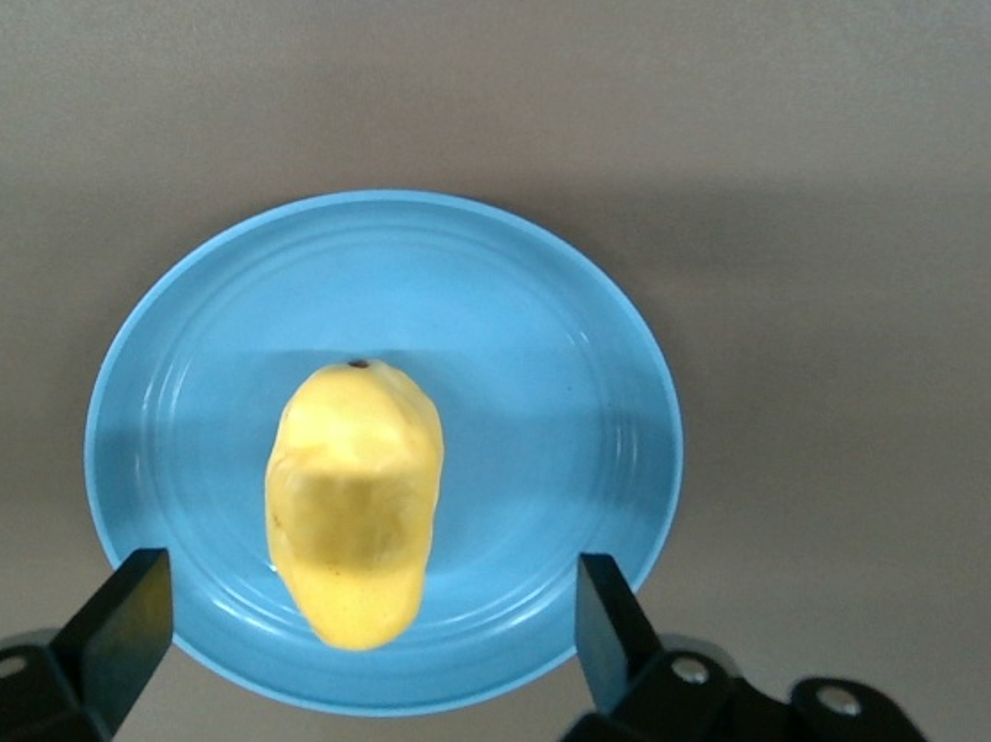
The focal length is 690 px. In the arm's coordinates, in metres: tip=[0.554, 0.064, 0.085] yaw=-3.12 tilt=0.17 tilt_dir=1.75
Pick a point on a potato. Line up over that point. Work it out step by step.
Potato: at (354, 499)
Spot straight below the gripper: (383, 502)
Offset right in the picture ≈ -0.008 m
Offset up in the picture ≈ 0.001 m
Picture right, in the arm's axes = (cos(yaw), sin(yaw)) = (cos(-3.12), sin(-3.12)) = (-1.000, -0.022)
Picture up, in the arm's axes = (-sin(yaw), cos(yaw)) = (0.022, -1.000)
Move = offset right * picture right + offset up * picture up = -0.008 * (-1.000, -0.022) + 0.001 * (0.022, -1.000) = (0.008, -0.001) m
New position = tip + move = (0.554, 0.064) + (0.008, -0.001) = (0.562, 0.063) m
Distance to move = sqrt(0.008^2 + (-0.001)^2) = 0.008 m
Lined up before the move (within 0.02 m)? 0.008 < 0.02, so yes
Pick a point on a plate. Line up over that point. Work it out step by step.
Plate: at (564, 349)
Spot straight below the gripper: (383, 502)
Offset right in the picture ≈ 0.062 m
Offset up in the picture ≈ 0.027 m
Picture right, in the arm's axes = (cos(yaw), sin(yaw)) = (cos(-3.12), sin(-3.12)) = (-1.000, -0.022)
Picture up, in the arm's axes = (-sin(yaw), cos(yaw)) = (0.022, -1.000)
Move = offset right * picture right + offset up * picture up = 0.062 * (-1.000, -0.022) + 0.027 * (0.022, -1.000) = (-0.061, -0.028) m
New position = tip + move = (0.554, 0.064) + (-0.061, -0.028) = (0.493, 0.036) m
Distance to move = sqrt((-0.061)^2 + (-0.028)^2) = 0.067 m
Lined up before the move (within 0.02 m)? 0.067 >= 0.02, so no
